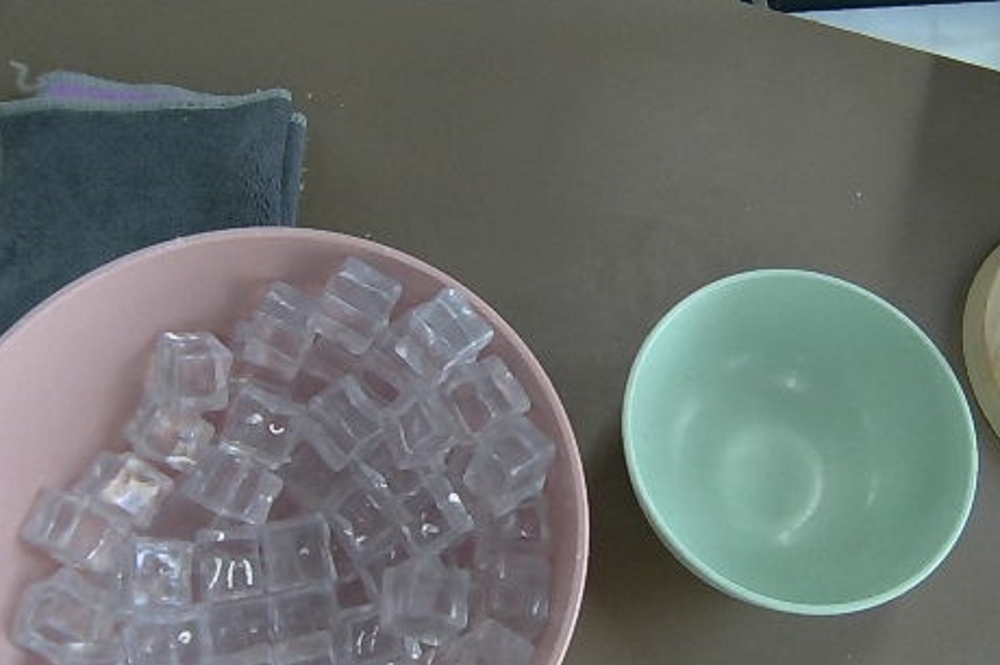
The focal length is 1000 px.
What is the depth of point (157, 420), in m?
0.35
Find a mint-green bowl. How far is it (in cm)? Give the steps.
Pixel: (796, 424)
Edges: (625, 441), (975, 441)
Size in pixels = 975 − 625 = 350 px
True size ≈ 13.4 cm
Distance from the camera = focal length × true size / size in pixels = 1000 × 13.4 / 350 = 38.3 cm
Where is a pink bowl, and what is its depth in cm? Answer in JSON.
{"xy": [48, 396], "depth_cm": 32.9}
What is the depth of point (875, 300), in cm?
39.4
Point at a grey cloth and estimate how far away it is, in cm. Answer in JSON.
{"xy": [105, 168], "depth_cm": 42.8}
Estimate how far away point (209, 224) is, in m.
0.42
